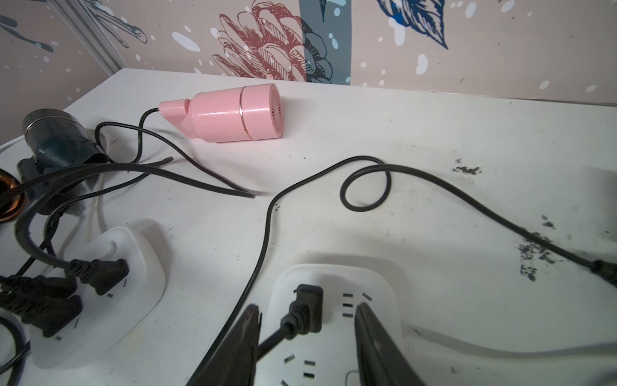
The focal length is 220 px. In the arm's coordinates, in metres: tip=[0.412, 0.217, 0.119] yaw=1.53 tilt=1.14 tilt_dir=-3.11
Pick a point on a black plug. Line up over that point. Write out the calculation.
Black plug: pixel (307, 307)
Going straight down, the gripper lands at: (323, 337)
Offset right in the picture ≈ -0.006 m
Offset up in the picture ≈ 0.011 m
Picture right, in the arm's axes = (cos(yaw), sin(yaw)) = (cos(1.53), sin(1.53)) = (0.041, 0.999)
Picture up, in the arm's axes = (-sin(yaw), cos(yaw)) = (-0.999, 0.041)
Move = offset right * picture right + offset up * picture up = -0.006 * (0.041, 0.999) + 0.011 * (-0.999, 0.041) = (-0.011, -0.006) m
New position = tip + move = (0.412, 0.217) + (-0.011, -0.006) = (0.401, 0.211) m
Distance to move = sqrt((-0.011)^2 + (-0.006)^2) = 0.013 m
Lined up before moving (within 0.02 m)? 0.013 < 0.02, so yes
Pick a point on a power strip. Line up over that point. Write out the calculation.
Power strip: pixel (377, 288)
Going straight down, the gripper lands at: (323, 337)
Offset right in the picture ≈ 0.043 m
Offset up in the picture ≈ 0.030 m
Picture right, in the arm's axes = (cos(yaw), sin(yaw)) = (cos(1.53), sin(1.53)) = (0.041, 0.999)
Picture up, in the arm's axes = (-sin(yaw), cos(yaw)) = (-0.999, 0.041)
Move = offset right * picture right + offset up * picture up = 0.043 * (0.041, 0.999) + 0.030 * (-0.999, 0.041) = (-0.028, 0.044) m
New position = tip + move = (0.412, 0.217) + (-0.028, 0.044) = (0.384, 0.261) m
Distance to move = sqrt((-0.028)^2 + 0.044^2) = 0.052 m
Lined up before moving (within 0.02 m)? 0.052 >= 0.02, so no
